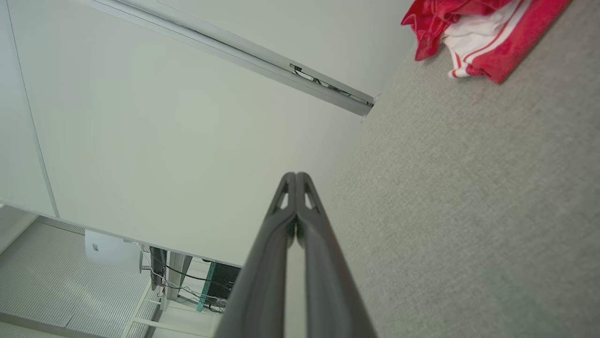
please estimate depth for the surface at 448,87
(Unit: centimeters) Estimated at 22.0 centimeters.
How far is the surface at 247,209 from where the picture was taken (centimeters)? About 96.1 centimeters.
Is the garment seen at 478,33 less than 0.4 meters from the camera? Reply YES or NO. YES
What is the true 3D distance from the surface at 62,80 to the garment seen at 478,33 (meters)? I get 0.991 meters.
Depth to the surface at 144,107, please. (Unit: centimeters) Somewhere near 70.4 centimeters.
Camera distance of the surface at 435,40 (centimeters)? The depth is 24.9 centimeters.
